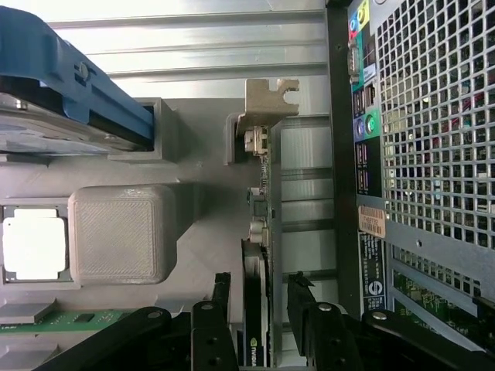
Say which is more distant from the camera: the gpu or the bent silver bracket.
gpu

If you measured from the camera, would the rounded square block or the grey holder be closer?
rounded square block

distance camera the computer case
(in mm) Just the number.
132

